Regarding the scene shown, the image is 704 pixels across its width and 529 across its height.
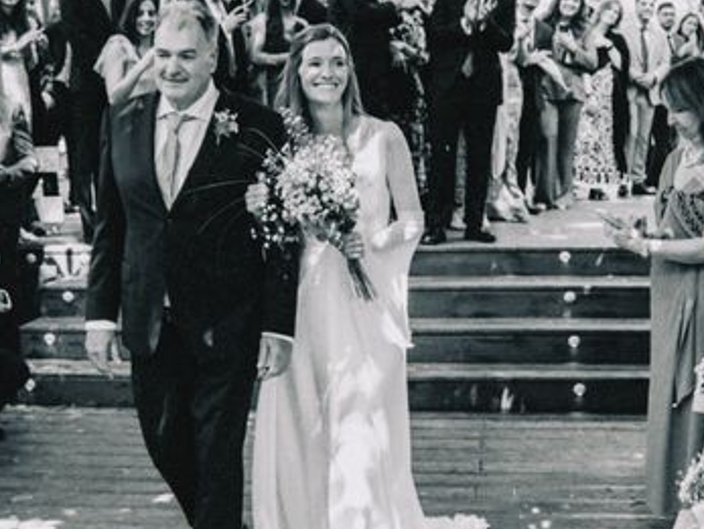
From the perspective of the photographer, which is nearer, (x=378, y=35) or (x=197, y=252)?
(x=197, y=252)

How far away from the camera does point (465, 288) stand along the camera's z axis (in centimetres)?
850

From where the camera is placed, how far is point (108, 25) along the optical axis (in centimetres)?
913

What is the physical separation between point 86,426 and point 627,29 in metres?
8.63

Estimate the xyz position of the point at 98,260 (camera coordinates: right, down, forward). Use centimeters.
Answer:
(-106, -2, 432)

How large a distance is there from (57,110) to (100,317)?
700 cm

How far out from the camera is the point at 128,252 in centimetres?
419

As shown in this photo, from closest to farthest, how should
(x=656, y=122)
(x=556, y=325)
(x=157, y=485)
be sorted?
(x=157, y=485), (x=556, y=325), (x=656, y=122)

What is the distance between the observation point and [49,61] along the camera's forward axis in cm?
1088

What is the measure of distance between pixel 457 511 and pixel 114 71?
4.91 metres

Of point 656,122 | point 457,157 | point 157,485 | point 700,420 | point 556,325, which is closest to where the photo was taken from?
point 700,420

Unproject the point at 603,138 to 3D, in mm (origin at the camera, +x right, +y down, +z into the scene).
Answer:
(3638, -1819, 14665)

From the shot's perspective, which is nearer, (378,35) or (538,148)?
(378,35)

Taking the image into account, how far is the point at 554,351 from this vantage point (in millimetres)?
7991

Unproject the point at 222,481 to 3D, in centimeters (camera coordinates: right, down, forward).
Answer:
(-52, 87, 415)

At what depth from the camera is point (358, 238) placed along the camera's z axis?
4379 mm

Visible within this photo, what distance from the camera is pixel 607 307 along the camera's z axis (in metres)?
8.40

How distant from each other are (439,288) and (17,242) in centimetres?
351

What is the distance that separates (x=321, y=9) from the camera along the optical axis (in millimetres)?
9427

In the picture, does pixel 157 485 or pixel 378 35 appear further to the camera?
pixel 378 35

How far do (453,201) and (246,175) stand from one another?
612 cm

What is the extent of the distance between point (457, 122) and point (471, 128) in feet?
0.46

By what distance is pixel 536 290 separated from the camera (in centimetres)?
845
